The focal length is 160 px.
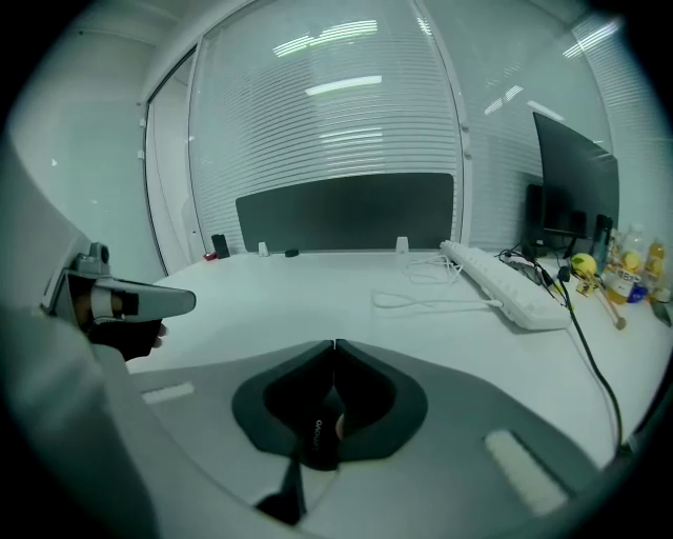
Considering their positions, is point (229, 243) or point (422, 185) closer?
point (422, 185)

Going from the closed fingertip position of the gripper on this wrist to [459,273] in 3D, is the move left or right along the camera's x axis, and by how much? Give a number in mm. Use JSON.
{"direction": "right", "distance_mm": 284}

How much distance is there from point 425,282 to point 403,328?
156 millimetres

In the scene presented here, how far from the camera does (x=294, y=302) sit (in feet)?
0.981

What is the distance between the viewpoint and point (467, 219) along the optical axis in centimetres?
42.7

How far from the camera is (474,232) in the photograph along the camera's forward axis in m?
0.439

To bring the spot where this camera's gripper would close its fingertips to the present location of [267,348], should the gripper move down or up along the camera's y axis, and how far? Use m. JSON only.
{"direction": "down", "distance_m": 0.066}

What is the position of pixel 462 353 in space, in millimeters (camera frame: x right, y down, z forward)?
(152, 109, 147)

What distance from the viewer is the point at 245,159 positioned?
0.537 metres

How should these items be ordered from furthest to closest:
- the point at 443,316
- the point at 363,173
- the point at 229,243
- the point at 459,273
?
the point at 229,243 → the point at 363,173 → the point at 459,273 → the point at 443,316

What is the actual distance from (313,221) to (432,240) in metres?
0.399

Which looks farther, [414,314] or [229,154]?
[229,154]

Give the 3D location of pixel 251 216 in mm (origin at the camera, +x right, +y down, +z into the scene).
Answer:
(-340, -188, 585)

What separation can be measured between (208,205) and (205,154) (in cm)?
26.9

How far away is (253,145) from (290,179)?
233mm

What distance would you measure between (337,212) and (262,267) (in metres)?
0.309

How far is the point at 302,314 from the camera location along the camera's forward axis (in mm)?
262

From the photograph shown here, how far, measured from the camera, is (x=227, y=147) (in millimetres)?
533

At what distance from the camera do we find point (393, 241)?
49.4 cm

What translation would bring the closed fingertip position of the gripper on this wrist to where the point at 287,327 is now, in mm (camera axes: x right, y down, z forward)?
(-69, 49, 126)

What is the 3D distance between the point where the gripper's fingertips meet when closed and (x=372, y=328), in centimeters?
13.0

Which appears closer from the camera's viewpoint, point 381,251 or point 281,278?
point 281,278

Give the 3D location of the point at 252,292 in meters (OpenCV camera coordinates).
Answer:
(-0.199, 0.070, 0.351)

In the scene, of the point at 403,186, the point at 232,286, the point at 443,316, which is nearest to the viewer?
the point at 443,316

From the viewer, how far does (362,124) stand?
412mm

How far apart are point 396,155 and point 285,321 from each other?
1.781ft

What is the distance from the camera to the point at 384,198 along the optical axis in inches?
17.78
